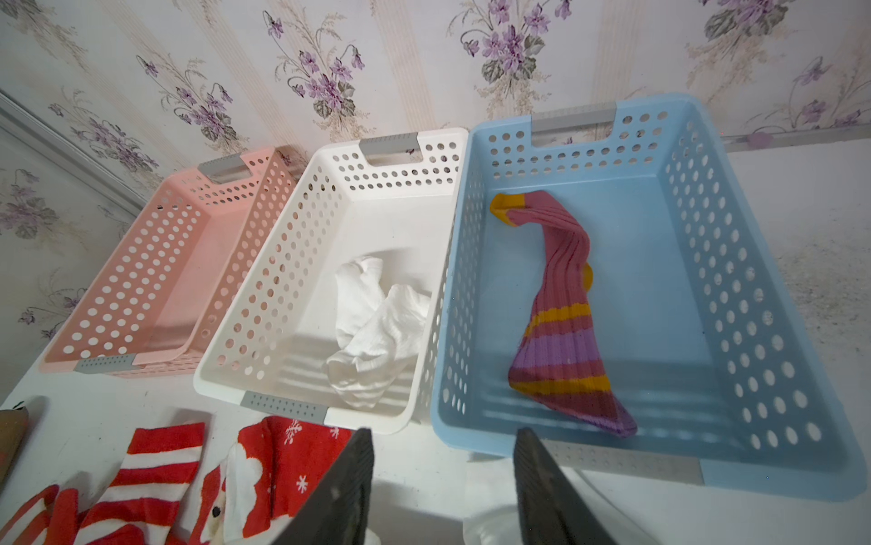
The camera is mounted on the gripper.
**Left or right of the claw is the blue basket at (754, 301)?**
right

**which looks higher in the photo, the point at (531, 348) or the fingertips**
the point at (531, 348)

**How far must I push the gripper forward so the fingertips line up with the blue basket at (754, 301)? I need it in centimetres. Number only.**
10.9

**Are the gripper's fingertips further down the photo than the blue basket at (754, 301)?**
yes

